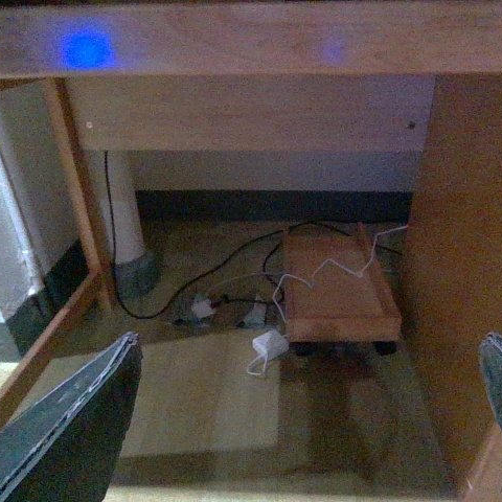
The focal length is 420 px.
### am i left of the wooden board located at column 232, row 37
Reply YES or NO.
NO

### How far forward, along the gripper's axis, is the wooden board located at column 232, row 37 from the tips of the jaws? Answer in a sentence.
Only counting the approach direction, the wooden board located at column 232, row 37 is forward of the fingertip plane by 242 millimetres.

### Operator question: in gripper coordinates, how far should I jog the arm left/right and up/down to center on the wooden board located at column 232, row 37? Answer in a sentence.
To center the wooden board located at column 232, row 37 on the tool axis, the gripper moves 36 millimetres to the left and 58 millimetres up.

